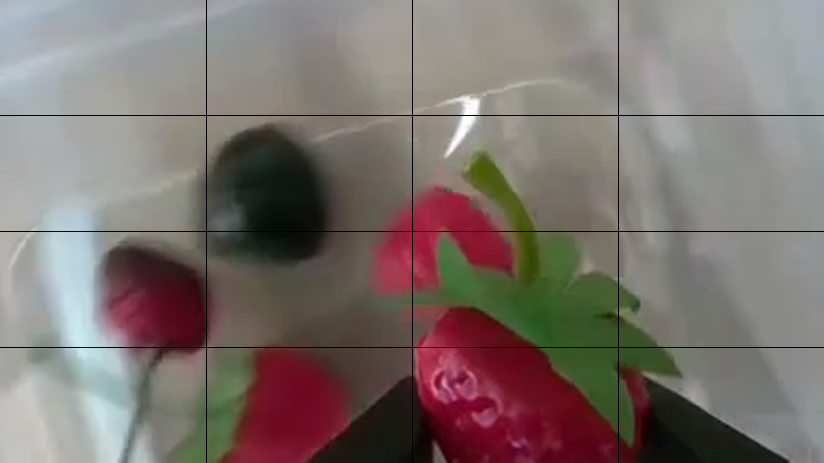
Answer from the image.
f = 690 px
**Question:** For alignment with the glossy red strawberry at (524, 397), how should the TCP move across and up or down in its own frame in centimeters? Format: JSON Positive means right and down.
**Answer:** {"right_cm": -0.4, "down_cm": -1.4}

